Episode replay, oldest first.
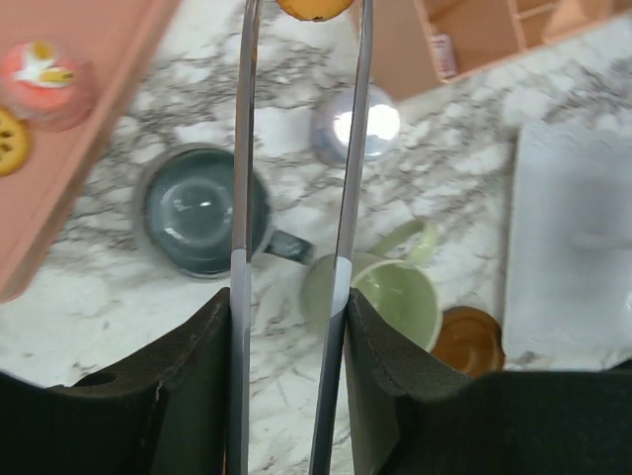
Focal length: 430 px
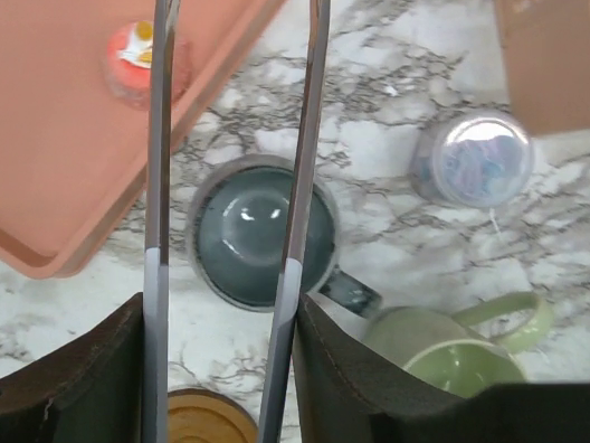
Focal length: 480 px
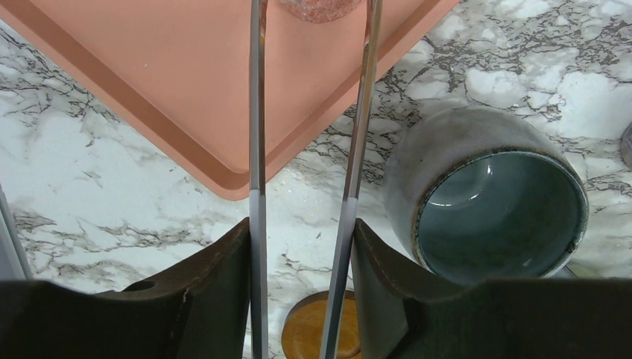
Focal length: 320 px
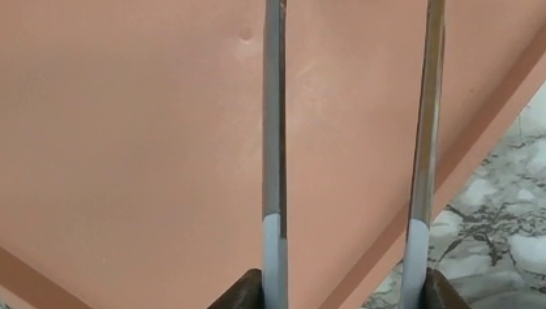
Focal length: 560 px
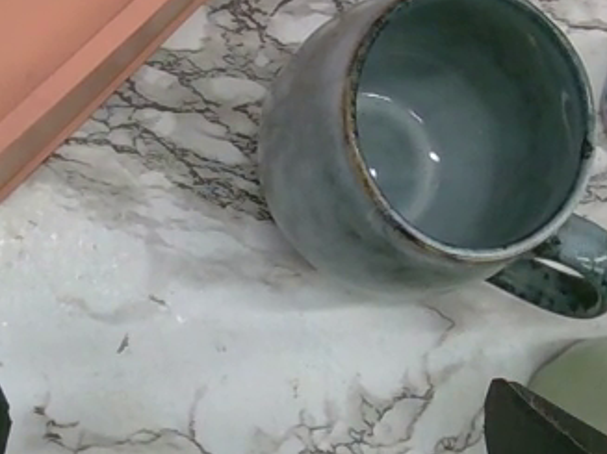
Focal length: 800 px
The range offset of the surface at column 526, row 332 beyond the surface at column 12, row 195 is 5.5 centimeters.
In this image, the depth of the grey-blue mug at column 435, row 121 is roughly 30.6 centimeters.
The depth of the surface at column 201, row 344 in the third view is 7.4 centimeters.
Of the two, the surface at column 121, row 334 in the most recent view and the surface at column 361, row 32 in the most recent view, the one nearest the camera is the surface at column 361, row 32 in the most recent view.
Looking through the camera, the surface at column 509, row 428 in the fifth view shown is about 13.4 centimeters away.
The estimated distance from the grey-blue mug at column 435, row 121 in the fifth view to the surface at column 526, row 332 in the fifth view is 9.4 centimeters.
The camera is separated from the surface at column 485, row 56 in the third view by 20.2 centimeters.
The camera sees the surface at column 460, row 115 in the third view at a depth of 17.2 centimeters.
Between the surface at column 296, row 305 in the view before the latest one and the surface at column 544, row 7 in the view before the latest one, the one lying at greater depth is the surface at column 296, row 305 in the view before the latest one.
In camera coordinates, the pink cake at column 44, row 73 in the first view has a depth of 25.5 centimeters.
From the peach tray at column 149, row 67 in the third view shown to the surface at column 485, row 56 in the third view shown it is 21.5 centimeters.
